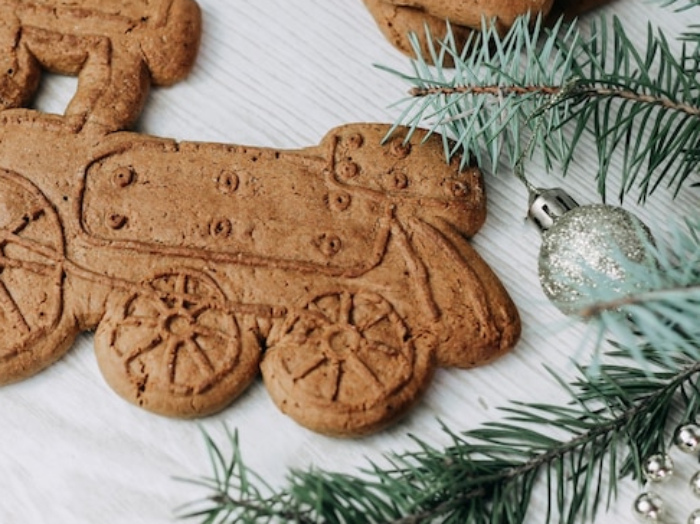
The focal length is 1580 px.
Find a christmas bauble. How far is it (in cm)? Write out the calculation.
Location: (591, 254)
Edge pixels: (540, 278), (647, 228)
Size in the image = √((647 - 540)² + (278 - 228)²) = 118 px
Actual size ≈ 2.8 cm
Distance from the camera = focal length × actual size / size in the image = 1580 × 2.8 / 118 = 37.5 cm
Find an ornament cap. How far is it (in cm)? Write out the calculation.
Location: (548, 206)
Edge pixels: (527, 216), (571, 196)
Size in the image = √((571 - 527)² + (216 - 196)²) = 48 px
Actual size ≈ 1.2 cm
Distance from the camera = focal length × actual size / size in the image = 1580 × 1.2 / 48 = 39.5 cm
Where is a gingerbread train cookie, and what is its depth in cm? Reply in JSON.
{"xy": [172, 231], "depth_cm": 39.3}
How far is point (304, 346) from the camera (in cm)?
37.9
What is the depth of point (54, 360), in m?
0.389
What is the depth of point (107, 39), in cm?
41.8
